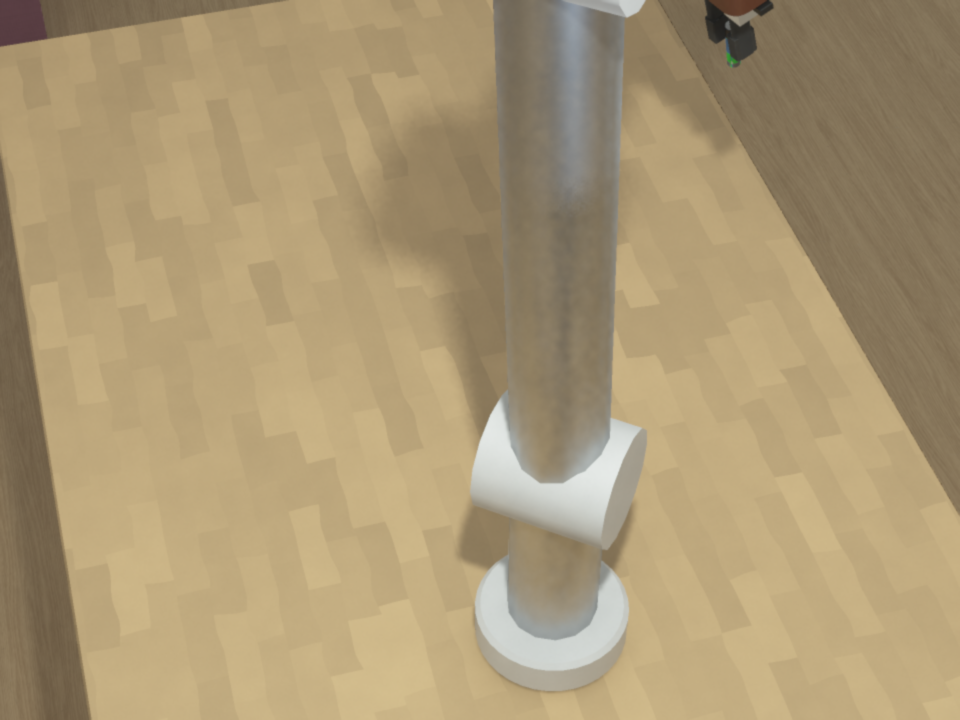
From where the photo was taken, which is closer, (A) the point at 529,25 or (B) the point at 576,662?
(A) the point at 529,25

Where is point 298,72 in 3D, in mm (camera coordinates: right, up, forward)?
(-185, 293, 1861)

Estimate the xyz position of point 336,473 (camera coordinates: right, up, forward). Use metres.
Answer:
(-0.118, -0.093, 1.500)

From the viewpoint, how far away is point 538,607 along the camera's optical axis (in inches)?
51.98

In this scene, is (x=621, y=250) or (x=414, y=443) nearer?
(x=414, y=443)

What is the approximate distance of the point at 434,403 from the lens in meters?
1.55

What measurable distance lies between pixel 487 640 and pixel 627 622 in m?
0.11

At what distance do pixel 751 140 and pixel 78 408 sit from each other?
1.54m

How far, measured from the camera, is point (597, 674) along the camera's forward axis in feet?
4.45

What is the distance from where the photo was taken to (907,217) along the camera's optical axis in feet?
8.89

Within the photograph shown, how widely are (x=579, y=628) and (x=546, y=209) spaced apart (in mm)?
446

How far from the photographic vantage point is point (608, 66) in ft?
3.06

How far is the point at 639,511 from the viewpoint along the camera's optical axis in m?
1.47

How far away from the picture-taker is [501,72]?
0.95 metres

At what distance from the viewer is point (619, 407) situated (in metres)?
1.55

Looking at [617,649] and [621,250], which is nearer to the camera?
[617,649]

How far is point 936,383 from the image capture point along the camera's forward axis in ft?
8.14

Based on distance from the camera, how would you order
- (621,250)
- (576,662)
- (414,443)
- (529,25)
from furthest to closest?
(621,250), (414,443), (576,662), (529,25)

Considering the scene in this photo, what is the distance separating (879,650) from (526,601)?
0.915ft

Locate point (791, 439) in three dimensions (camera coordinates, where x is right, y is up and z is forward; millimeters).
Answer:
(260, -66, 1527)

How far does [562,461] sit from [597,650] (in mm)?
213

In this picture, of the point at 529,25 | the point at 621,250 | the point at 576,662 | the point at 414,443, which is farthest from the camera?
the point at 621,250

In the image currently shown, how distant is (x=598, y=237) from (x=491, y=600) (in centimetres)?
42.6
